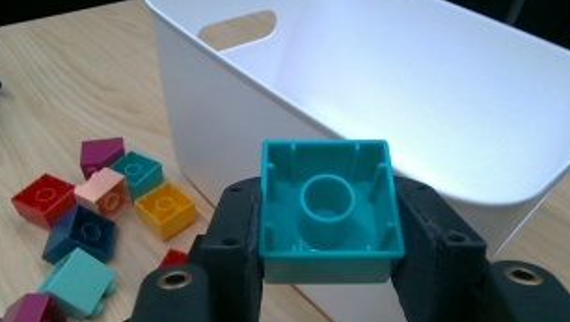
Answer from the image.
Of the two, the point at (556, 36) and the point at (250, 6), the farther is the point at (556, 36).
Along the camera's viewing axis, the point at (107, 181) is 11.7 in out.
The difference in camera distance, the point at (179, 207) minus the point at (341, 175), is 7.7 in.
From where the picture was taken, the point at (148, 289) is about 2.6 in away.
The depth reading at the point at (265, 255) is 3.4 in.
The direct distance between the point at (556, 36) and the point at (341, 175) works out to 88.5 in.
